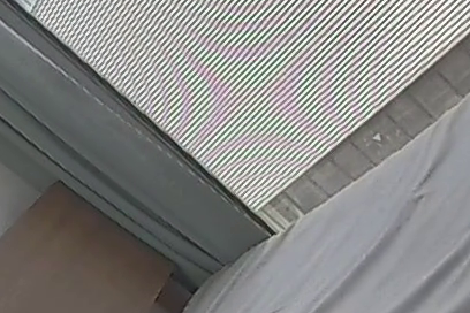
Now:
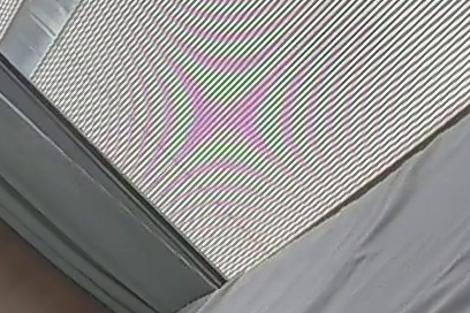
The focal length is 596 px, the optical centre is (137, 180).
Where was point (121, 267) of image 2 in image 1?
[184, 222]
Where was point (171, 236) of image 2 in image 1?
[221, 189]
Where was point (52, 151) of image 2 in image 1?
[118, 122]
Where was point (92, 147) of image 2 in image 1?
[148, 117]
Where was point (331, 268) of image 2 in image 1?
[392, 207]
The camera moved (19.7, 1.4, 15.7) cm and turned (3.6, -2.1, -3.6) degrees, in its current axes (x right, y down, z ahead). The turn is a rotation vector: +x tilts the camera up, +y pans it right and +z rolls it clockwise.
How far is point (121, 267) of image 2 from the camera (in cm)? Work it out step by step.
Same point in image 1: (184, 222)
Lens distortion: small
Without the rotation = (184, 222) rotated by (-3.6, 2.1, 3.6) degrees = (202, 264)
Disparity in x = 202 − 121 = 81 px
Pixels from centre = 202 − 137 = 65 px
Depth = (focal length × move right − pixels from centre × move ahead) / disparity = (596 × 19.7 − 65 × 15.7) / 81 = (11741.2 − 1020.5) / 81 = 10720.7 / 81 = 132.4 cm
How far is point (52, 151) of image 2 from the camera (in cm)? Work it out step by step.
Same point in image 1: (118, 122)
Lens distortion: small
Without the rotation = (118, 122) rotated by (-3.6, 2.1, 3.6) degrees = (142, 159)
Disparity in x = 142 − 52 = 90 px
Pixels from centre = 142 − 137 = 5 px
Depth = (focal length × move right − pixels from centre × move ahead) / disparity = (596 × 19.7 − 5 × 15.7) / 90 = (11741.2 − 78.5) / 90 = 11662.7 / 90 = 129.6 cm
